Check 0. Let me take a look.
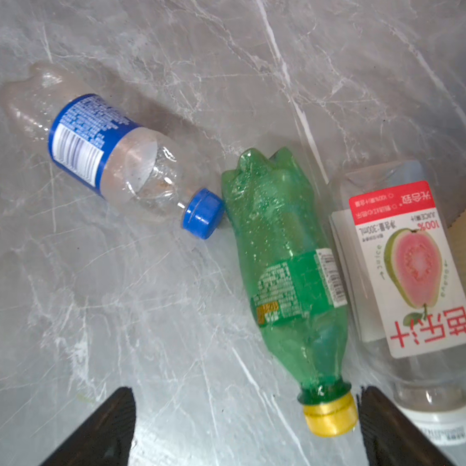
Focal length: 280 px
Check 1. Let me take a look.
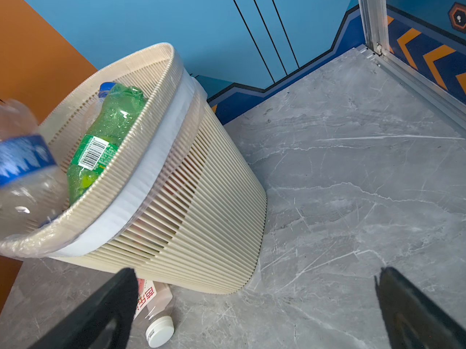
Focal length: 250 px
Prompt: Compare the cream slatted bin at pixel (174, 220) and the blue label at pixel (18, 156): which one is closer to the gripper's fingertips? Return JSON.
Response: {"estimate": "cream slatted bin"}

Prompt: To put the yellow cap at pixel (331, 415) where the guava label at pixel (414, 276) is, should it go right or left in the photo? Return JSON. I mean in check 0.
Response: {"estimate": "right"}

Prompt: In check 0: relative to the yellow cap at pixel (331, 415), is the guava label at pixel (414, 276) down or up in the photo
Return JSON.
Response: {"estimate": "up"}

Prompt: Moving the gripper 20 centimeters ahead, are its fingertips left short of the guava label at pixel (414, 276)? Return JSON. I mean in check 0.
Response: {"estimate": false}

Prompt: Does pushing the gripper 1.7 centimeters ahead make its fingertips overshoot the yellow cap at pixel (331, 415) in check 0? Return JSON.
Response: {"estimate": false}

